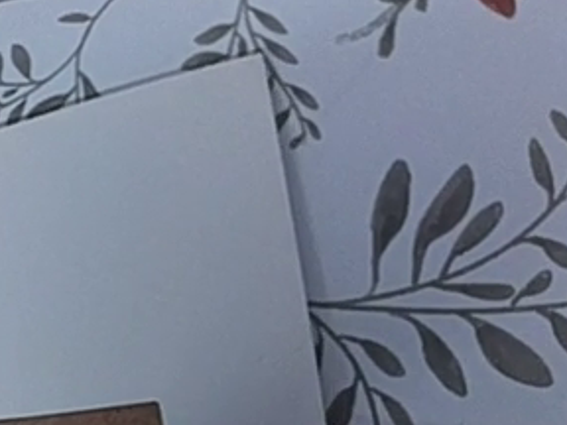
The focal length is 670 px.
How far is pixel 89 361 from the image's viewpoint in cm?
10.3

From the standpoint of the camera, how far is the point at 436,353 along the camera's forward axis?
0.310 ft

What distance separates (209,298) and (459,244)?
3.8 centimetres

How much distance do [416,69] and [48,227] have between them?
64 mm

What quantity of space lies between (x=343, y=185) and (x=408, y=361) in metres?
0.027

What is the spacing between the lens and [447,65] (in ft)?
0.323

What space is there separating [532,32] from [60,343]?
3.54 inches

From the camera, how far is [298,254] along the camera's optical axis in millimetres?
100

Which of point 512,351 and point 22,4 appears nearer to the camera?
point 512,351

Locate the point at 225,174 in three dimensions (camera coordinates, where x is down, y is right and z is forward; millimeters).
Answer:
(-6, -9, 103)

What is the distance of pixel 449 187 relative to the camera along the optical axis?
97mm

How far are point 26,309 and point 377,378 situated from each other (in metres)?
0.059

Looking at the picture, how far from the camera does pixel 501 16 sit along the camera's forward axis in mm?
98

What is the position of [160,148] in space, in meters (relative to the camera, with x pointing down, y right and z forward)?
(-0.010, -0.019, 0.105)

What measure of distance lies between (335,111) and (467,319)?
0.036 meters

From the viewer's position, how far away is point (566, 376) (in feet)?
0.297

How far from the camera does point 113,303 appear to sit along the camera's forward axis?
104 millimetres

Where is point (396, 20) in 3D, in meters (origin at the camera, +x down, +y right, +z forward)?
(-0.030, 0.017, 0.101)

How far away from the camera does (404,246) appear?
97 millimetres
